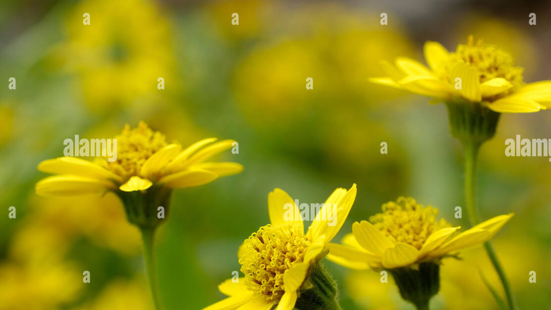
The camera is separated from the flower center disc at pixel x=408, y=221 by 20 centimeters.
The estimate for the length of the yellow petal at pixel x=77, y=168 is 2 centimeters.
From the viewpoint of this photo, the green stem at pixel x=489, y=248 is 20 centimeters away.
